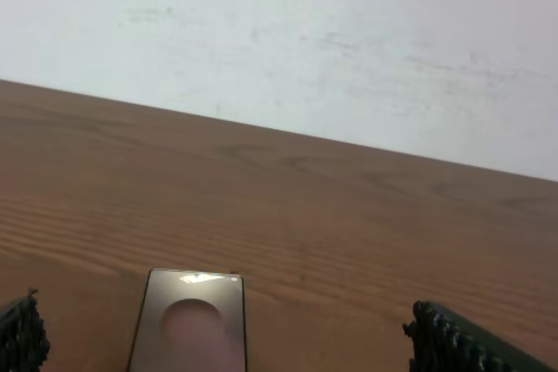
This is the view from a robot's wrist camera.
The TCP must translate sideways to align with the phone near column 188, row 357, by 3 centimeters left.
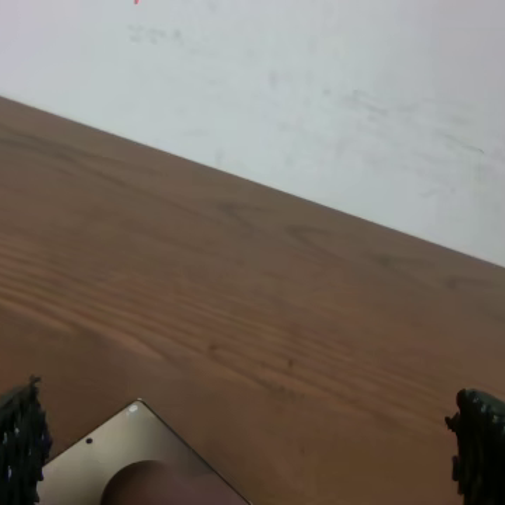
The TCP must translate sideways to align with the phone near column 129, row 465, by 7 centimeters left.
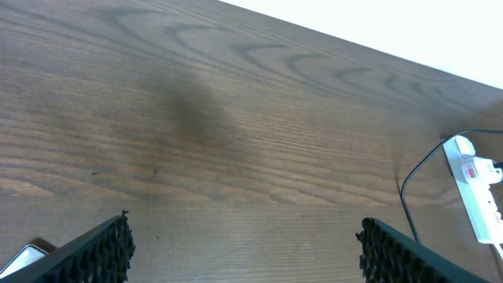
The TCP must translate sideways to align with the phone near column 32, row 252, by 19 centimeters left.
